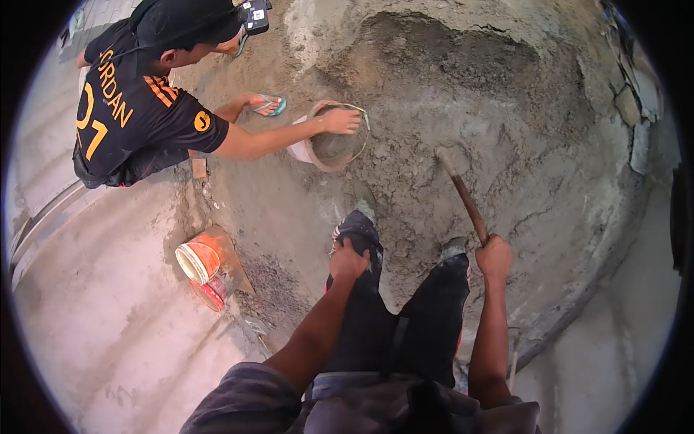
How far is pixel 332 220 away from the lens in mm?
1105

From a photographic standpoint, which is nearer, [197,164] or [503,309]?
[503,309]

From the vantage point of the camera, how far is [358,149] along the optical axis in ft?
2.884

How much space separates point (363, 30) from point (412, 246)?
91.9cm

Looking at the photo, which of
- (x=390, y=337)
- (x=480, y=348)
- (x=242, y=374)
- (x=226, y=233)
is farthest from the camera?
(x=226, y=233)

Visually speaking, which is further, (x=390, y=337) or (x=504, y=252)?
(x=390, y=337)

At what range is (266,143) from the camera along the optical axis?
55.6 cm

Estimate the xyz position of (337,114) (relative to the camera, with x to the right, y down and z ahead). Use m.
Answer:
(-0.033, -0.339, 0.655)

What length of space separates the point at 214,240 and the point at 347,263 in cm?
109.7

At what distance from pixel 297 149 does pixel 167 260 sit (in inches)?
45.07

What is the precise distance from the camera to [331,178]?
1021 millimetres

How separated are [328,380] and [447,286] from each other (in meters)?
0.457

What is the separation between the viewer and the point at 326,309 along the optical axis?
1.359 feet

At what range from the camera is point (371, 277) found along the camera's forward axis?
640mm

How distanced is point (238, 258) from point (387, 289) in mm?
1052

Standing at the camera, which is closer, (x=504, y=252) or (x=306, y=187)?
(x=504, y=252)

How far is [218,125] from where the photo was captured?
0.427 meters

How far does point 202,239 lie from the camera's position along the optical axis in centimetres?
120.9

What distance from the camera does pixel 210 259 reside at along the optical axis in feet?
3.948

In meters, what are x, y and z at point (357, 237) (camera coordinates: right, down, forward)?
(0.032, 0.052, 0.695)

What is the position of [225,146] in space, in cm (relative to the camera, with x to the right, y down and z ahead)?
(-30.6, -18.6, 47.5)

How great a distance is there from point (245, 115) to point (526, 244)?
1540 mm

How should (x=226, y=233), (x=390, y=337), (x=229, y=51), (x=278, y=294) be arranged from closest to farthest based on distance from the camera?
(x=390, y=337) < (x=229, y=51) < (x=226, y=233) < (x=278, y=294)
